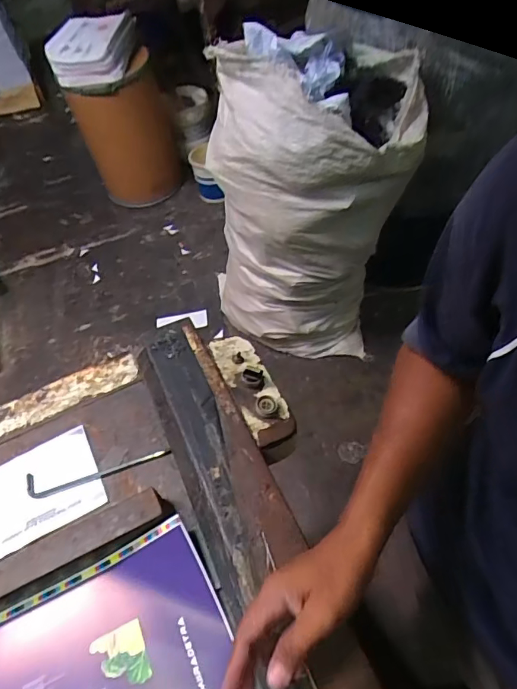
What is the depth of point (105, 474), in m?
0.60
